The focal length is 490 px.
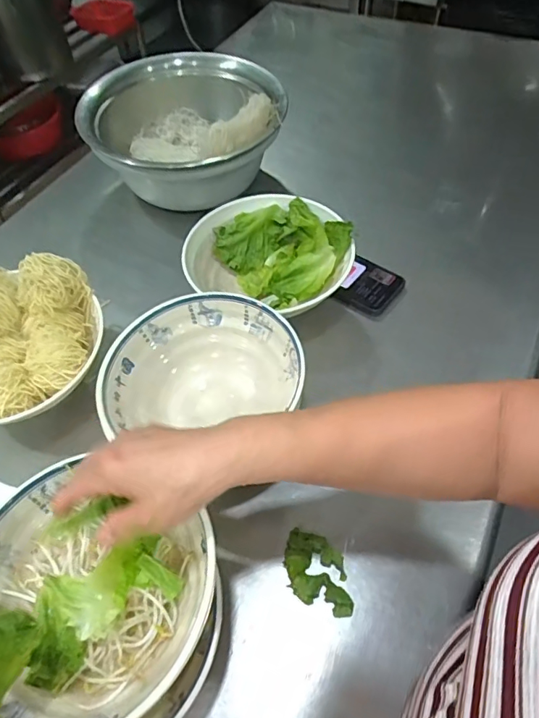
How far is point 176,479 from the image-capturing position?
0.319m

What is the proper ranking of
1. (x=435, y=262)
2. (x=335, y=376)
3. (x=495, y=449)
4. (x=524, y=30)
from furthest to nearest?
(x=524, y=30) > (x=435, y=262) > (x=335, y=376) > (x=495, y=449)

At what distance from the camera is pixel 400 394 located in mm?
346

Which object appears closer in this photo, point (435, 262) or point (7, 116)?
point (435, 262)

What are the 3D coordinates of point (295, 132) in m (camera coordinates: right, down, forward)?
(0.050, -0.443, 0.962)

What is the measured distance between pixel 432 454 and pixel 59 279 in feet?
1.534

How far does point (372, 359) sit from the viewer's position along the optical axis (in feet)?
2.096

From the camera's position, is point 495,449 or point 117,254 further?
point 117,254

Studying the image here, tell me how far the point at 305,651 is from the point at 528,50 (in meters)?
1.241

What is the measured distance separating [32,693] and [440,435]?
14.14 inches

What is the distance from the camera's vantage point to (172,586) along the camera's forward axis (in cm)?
39.6

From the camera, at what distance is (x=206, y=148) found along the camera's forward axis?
731mm

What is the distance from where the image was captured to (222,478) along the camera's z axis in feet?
1.065

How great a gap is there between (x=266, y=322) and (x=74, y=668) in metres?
0.362

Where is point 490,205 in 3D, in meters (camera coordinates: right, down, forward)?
(0.350, -0.243, 0.782)

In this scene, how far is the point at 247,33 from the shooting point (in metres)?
1.413

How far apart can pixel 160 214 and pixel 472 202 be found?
0.515 metres

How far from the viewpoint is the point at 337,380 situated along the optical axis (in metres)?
0.631

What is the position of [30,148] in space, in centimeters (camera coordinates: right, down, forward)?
(-90.1, -79.5, 185.7)

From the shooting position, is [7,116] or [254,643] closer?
[254,643]

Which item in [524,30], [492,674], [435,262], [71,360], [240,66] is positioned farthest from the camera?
[524,30]

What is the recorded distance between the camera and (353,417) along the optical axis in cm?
33.4

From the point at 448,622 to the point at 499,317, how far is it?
1.304 ft
